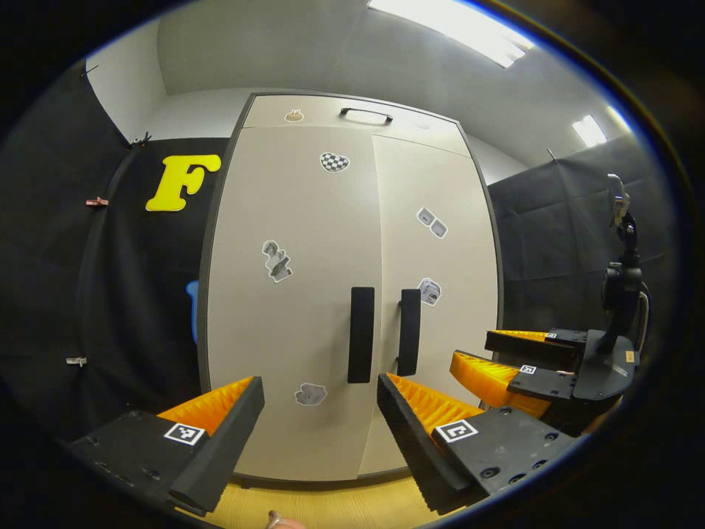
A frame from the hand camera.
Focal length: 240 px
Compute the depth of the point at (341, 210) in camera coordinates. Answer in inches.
13.8 inches.
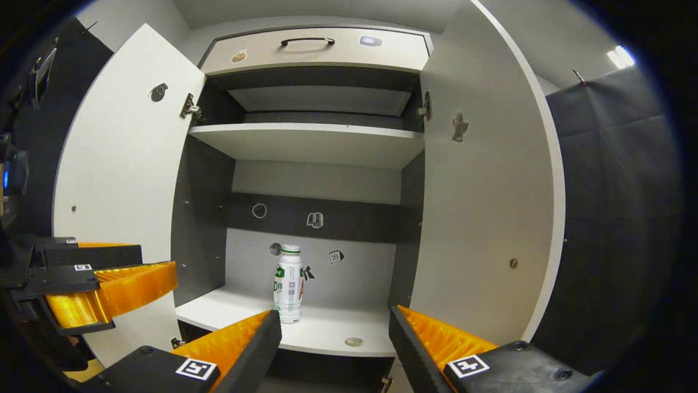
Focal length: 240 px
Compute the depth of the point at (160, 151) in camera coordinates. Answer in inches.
12.1 inches.
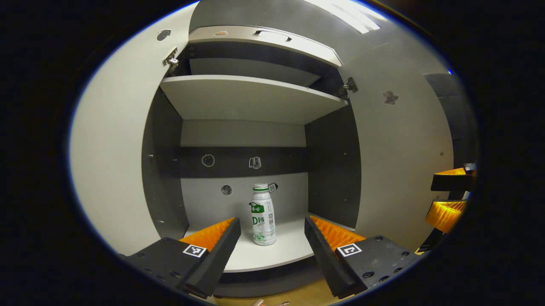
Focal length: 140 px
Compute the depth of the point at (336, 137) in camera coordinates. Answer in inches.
15.9 inches.
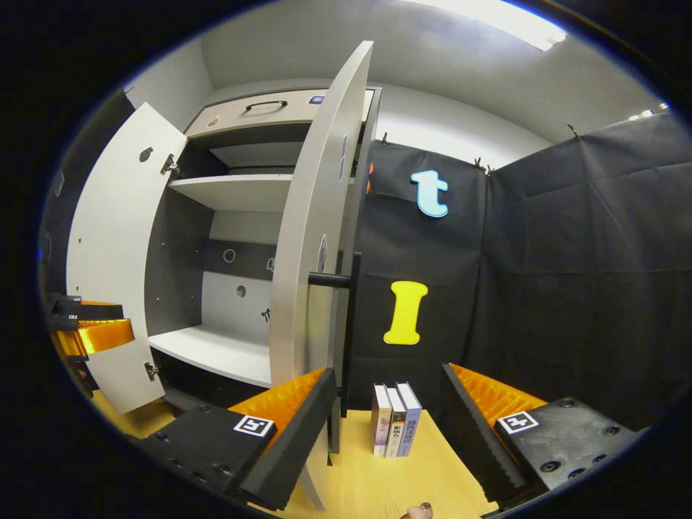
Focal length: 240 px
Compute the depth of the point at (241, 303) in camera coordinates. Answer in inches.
24.1 inches.
